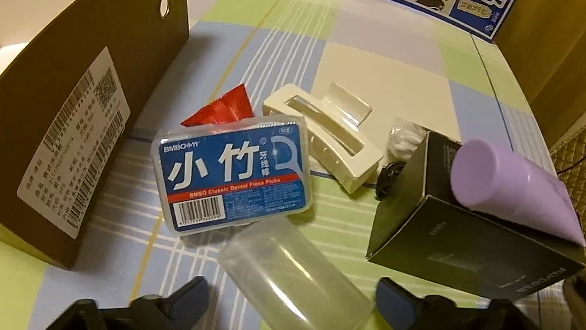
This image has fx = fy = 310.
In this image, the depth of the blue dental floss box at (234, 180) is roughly 16.0 cm.
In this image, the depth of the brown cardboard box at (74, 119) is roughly 13.2 cm.
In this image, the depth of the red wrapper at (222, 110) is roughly 19.1 cm.
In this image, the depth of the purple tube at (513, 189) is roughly 9.6 cm.
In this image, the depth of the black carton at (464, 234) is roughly 13.2 cm.
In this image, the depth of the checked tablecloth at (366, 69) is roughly 28.0 cm.
